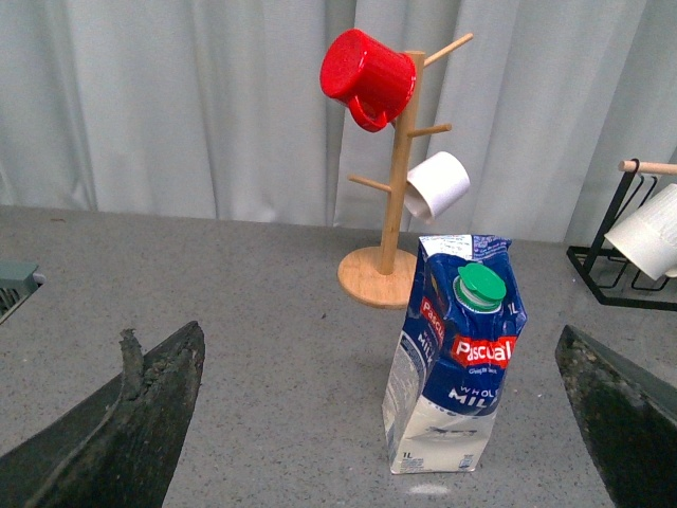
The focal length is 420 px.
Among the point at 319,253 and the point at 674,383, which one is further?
the point at 319,253

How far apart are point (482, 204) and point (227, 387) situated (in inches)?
19.22

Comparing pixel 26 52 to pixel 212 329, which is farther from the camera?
pixel 26 52

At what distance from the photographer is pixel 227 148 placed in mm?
653

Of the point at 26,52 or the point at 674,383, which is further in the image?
the point at 26,52

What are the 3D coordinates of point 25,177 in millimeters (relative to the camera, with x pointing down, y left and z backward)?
(-136, 509, -684)

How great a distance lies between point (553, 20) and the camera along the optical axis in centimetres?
54.0

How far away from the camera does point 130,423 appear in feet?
0.225

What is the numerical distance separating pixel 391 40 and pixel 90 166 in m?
0.505

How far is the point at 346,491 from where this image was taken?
1.134 ft

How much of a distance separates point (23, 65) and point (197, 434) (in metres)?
0.581

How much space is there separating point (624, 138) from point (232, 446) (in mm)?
685

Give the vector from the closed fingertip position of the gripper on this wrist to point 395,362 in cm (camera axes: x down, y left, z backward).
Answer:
(7.2, -4.1, -27.5)

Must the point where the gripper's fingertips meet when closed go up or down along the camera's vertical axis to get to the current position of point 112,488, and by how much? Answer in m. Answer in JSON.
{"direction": "down", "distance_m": 0.017}

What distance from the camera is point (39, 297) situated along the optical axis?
1.705ft

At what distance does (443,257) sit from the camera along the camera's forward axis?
0.283 metres

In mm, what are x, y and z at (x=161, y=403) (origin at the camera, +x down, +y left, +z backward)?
(26, 32, -77)

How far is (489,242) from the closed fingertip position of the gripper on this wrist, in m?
0.219

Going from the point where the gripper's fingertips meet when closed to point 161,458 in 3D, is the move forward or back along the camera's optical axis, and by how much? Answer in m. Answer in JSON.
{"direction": "back", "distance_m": 0.022}

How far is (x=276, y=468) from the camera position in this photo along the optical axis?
35.9 centimetres

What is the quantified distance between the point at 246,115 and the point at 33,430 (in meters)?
0.461

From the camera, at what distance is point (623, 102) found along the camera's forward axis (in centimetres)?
60.8

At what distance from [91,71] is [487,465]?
692mm

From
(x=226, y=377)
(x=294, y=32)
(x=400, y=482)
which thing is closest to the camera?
(x=400, y=482)

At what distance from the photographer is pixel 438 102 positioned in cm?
58.9

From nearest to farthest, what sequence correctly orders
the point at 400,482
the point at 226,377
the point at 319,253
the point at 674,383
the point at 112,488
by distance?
the point at 112,488, the point at 400,482, the point at 226,377, the point at 674,383, the point at 319,253

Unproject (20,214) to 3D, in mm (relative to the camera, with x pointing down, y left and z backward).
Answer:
(-75, 518, -684)
